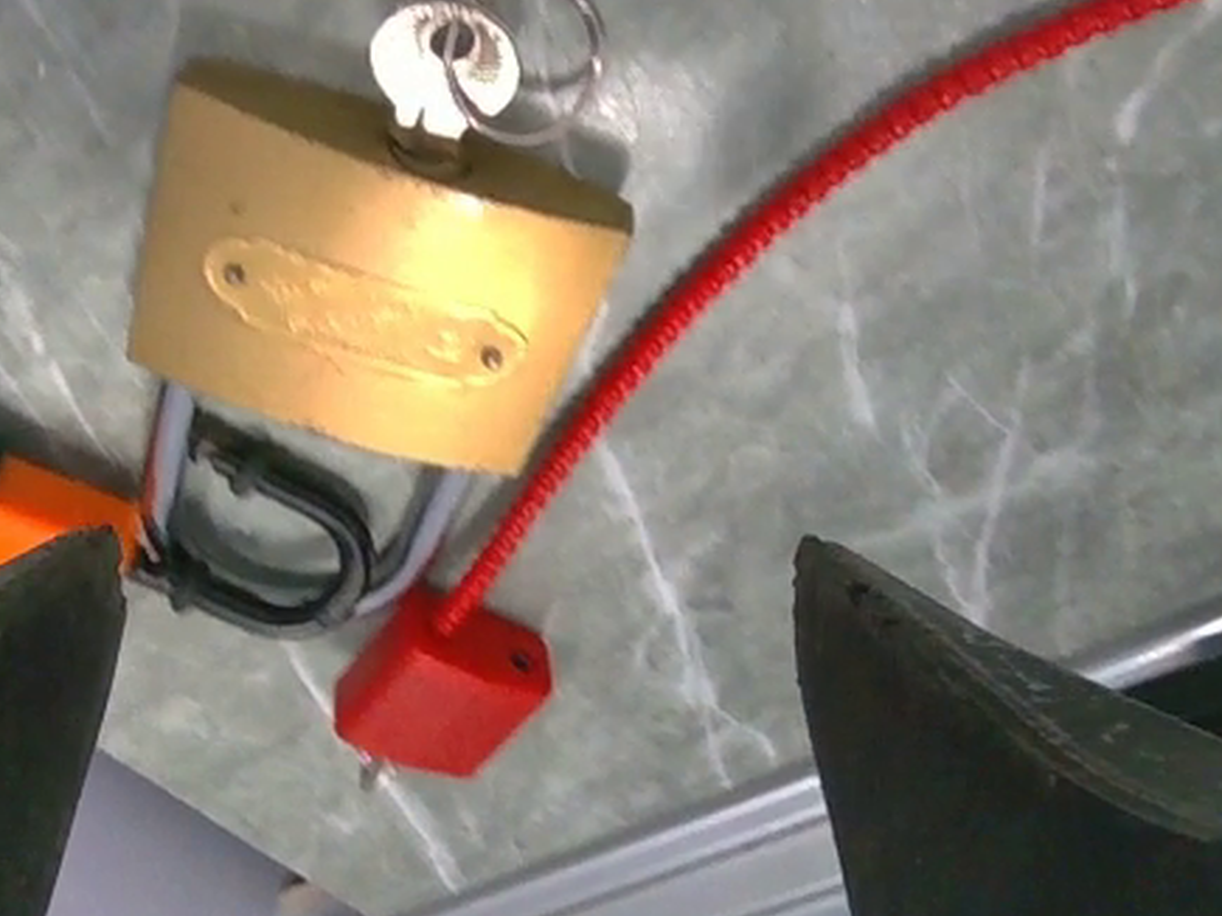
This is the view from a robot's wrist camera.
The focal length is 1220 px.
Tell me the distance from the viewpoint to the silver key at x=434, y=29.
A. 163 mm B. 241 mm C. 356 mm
A.
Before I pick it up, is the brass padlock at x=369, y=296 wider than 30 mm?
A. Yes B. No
A.
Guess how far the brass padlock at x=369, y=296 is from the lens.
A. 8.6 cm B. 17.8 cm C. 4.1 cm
B.
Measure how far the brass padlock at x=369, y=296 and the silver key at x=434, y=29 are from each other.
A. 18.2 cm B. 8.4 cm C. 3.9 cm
C.
